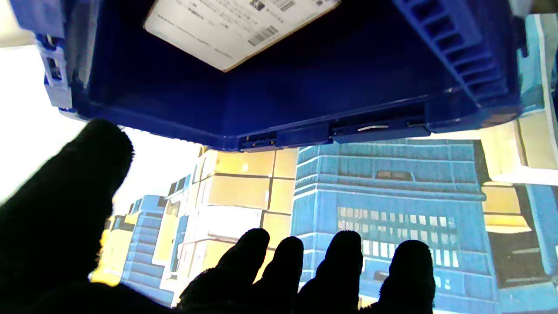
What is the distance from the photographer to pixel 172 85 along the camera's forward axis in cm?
26.8

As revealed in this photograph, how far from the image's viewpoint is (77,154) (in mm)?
67

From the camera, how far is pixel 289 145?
0.237m

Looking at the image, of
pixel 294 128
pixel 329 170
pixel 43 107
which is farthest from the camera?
pixel 43 107

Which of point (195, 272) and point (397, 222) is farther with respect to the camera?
point (195, 272)

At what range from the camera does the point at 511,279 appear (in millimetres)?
208

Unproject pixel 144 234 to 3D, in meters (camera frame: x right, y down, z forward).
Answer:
(-0.172, 0.103, 0.330)

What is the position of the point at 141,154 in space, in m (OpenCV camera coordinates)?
(-0.205, -0.010, 0.385)

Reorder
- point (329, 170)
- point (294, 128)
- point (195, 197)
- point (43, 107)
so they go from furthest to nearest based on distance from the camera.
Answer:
point (43, 107)
point (195, 197)
point (329, 170)
point (294, 128)

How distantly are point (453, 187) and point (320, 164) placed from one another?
140mm

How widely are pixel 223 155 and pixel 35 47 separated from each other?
388mm

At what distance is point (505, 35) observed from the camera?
8.9cm

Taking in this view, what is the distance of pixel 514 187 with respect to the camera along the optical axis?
23.2cm

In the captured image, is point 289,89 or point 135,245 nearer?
point 289,89

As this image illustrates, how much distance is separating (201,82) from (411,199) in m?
0.272

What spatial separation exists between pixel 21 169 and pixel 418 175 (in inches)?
24.95

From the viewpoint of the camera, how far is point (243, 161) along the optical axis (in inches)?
12.77

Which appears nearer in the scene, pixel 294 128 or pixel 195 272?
pixel 294 128

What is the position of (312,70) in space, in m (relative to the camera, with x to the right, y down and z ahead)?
(0.039, -0.079, 0.209)

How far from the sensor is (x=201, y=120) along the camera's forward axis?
294 mm

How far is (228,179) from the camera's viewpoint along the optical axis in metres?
0.322

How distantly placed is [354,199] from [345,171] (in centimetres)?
3.5

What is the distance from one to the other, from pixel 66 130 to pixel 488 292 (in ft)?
2.026
